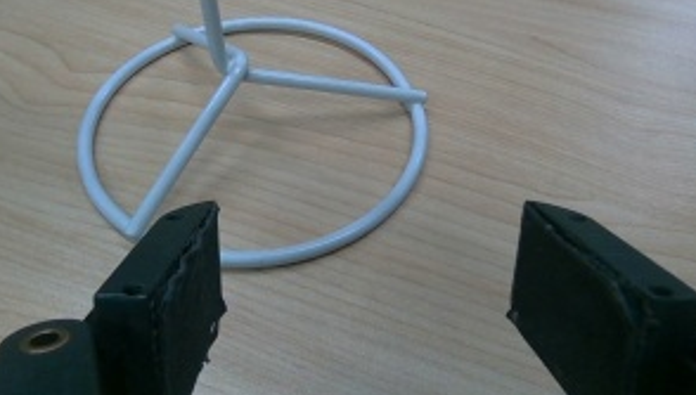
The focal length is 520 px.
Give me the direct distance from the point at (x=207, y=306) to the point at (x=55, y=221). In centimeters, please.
10.9
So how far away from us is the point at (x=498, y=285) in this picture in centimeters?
16.2
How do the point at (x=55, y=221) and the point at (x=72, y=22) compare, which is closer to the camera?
point at (x=55, y=221)
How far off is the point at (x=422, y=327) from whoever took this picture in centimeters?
15.1
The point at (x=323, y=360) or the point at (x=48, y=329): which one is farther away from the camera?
point at (x=323, y=360)
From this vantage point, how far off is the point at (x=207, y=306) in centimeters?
9.1
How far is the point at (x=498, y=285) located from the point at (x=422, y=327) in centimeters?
2.9
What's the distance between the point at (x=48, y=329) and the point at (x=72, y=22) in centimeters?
22.6
